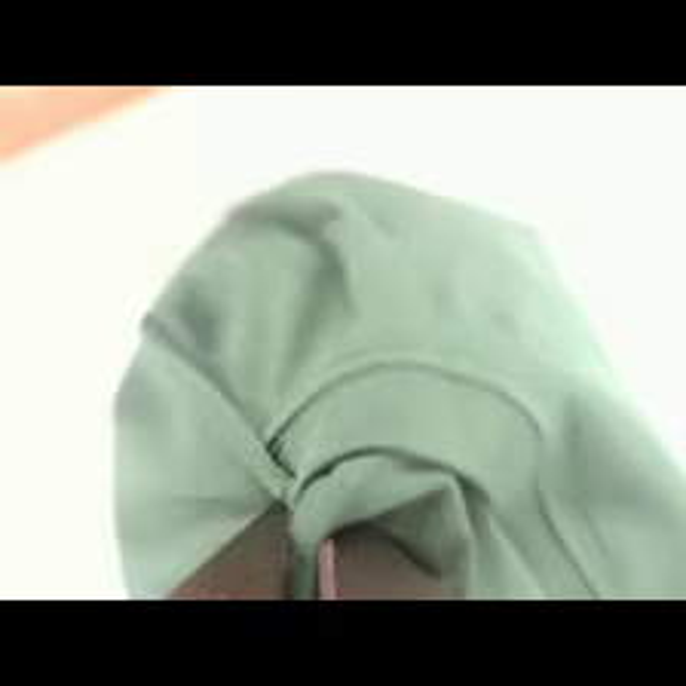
Estimate the true distance between the spot at (x=672, y=390) and the spot at (x=669, y=344). In centimeters, please.
2.0 cm.
I want to know how far the spot at (x=669, y=344) is from the camera. In centimeters, please.
30.0 cm.
For this image, determine the depth of the spot at (x=672, y=390). In centimeters, please.
29.5 cm.
